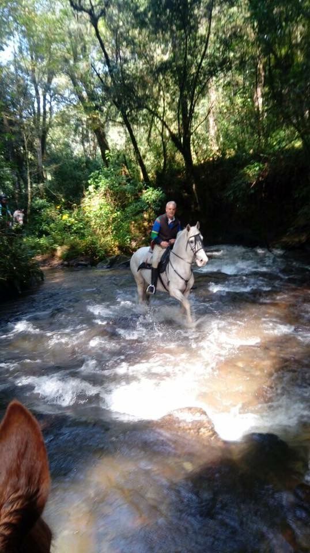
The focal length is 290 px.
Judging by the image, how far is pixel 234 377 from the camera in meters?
4.14

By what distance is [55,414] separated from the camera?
3.62 meters

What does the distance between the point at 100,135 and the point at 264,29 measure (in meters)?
10.7

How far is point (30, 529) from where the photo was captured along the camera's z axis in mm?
790

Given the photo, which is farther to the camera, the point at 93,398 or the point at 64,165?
the point at 64,165

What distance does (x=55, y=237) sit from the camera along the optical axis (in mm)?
14984

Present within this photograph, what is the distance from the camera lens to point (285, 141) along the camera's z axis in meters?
11.5

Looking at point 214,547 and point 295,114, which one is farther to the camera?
point 295,114

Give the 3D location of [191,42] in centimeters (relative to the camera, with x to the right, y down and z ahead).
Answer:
(163, -1038, 1295)

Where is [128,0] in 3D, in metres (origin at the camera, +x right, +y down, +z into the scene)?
(-1.12, -11.53, 12.19)

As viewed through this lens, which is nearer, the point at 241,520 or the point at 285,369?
the point at 241,520

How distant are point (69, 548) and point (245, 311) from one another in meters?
5.53

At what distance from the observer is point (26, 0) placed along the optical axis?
16.7m

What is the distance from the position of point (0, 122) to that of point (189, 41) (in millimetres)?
11117

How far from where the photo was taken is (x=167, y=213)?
6.23 meters

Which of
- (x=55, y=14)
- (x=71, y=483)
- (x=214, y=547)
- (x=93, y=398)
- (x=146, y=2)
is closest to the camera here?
(x=214, y=547)

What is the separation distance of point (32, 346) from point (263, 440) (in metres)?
4.59

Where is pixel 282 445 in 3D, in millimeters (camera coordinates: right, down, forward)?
(1265, 1677, 2889)

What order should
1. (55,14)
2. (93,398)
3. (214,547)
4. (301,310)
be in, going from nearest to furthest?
(214,547) → (93,398) → (301,310) → (55,14)

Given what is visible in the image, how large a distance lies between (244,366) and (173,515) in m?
2.49

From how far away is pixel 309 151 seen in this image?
35.1ft

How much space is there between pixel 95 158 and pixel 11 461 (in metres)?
24.3

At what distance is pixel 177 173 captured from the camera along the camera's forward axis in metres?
16.7
